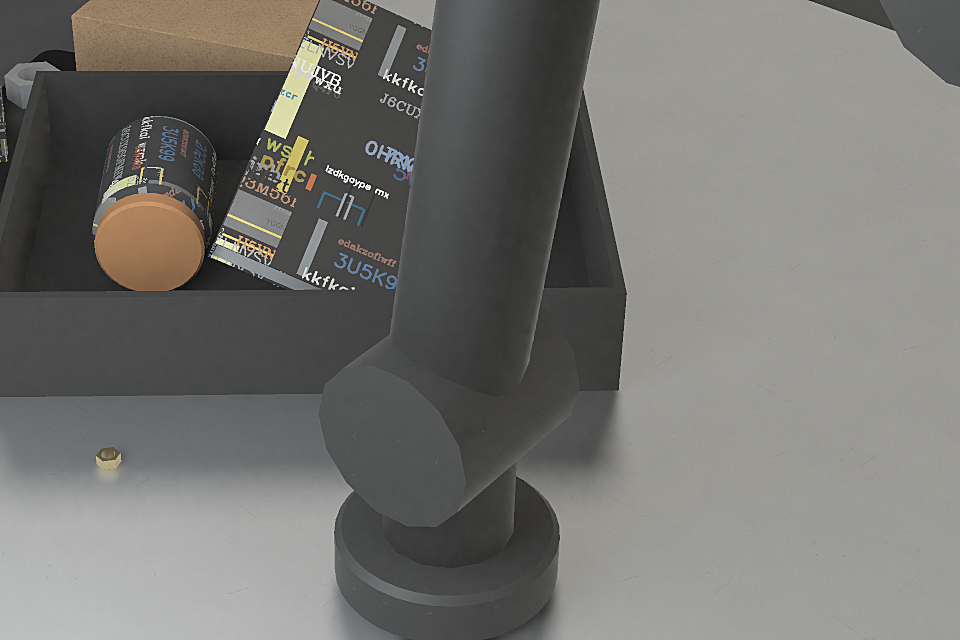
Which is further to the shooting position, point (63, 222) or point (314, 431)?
point (63, 222)

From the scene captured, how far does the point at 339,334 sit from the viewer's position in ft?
4.103

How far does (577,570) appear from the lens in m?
1.143

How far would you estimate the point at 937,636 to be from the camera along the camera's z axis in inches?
43.58

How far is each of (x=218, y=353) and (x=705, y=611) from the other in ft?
1.147

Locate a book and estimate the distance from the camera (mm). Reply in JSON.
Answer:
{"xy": [333, 157], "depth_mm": 1323}

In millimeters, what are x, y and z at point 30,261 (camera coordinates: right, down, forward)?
(-311, -41, 1388)

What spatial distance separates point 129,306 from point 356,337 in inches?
5.56

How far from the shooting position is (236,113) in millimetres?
1489

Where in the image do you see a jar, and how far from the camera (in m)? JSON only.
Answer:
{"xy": [155, 204], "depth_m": 1.313}

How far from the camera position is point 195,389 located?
126.8 cm

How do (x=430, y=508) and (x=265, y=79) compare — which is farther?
(x=265, y=79)

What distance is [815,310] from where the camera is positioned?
54.01 inches

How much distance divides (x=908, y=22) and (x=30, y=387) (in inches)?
26.92

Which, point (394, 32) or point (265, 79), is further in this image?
point (265, 79)

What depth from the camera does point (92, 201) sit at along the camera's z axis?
1.456m

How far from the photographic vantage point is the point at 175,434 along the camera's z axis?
1237mm

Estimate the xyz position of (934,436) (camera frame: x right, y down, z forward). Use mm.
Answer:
(285, 73, 1258)

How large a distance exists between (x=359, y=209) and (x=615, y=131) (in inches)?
12.85
